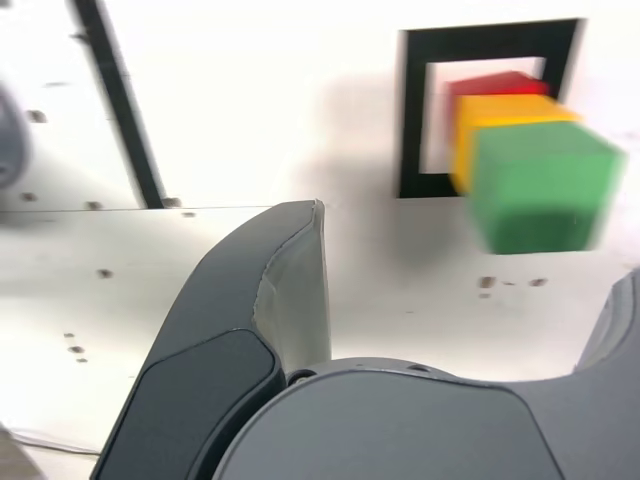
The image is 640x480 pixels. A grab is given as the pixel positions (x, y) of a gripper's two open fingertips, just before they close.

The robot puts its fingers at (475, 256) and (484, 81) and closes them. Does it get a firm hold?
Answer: Yes

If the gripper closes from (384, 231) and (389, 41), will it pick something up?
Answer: No

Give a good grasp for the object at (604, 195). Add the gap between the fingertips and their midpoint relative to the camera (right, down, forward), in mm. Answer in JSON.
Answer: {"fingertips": [[527, 66], [529, 257]], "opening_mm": 90, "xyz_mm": [91, -28, 167]}

